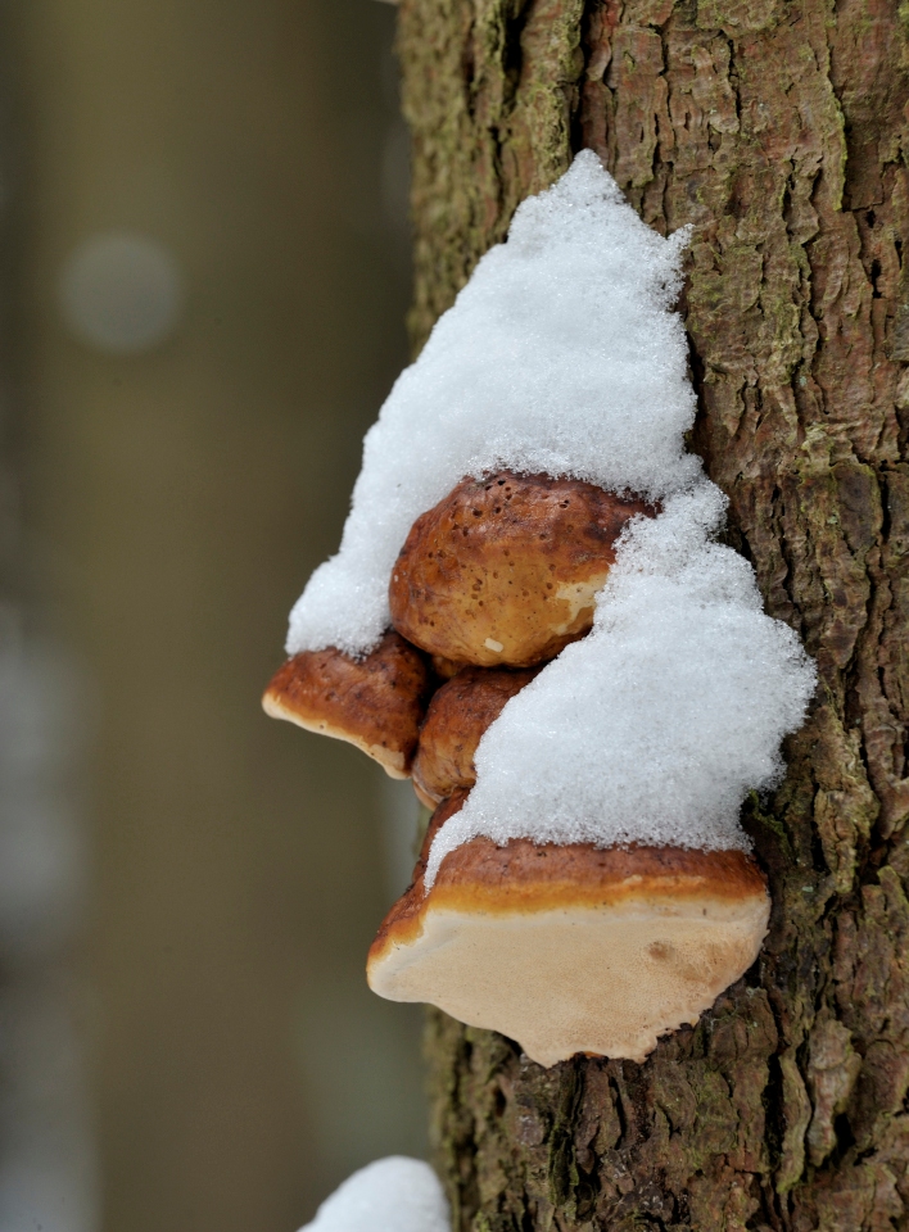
At what distance from the camera does the brown mushroom at (x=571, y=941) appear?
a. 208 mm b. 725 mm c. 315 mm d. 478 mm
c.
The snow cap at (x=521, y=389) from the brown mushroom at (x=571, y=941), distance?
a. 62 mm b. 140 mm c. 93 mm
b.
real length of the shelf fungus cluster at (x=554, y=648)?
a. 381 mm b. 212 mm
b.
Width of the shelf fungus cluster at (x=554, y=648) please.
a. 129 mm b. 91 mm
a.
How wide should I open the fingers to get around the speckled fungus cap at (x=357, y=698)?
a. 42 mm b. 22 mm
a.
Next: overall length of the brown mushroom at (x=571, y=941).
a. 166 mm b. 30 mm c. 53 mm d. 93 mm
d.
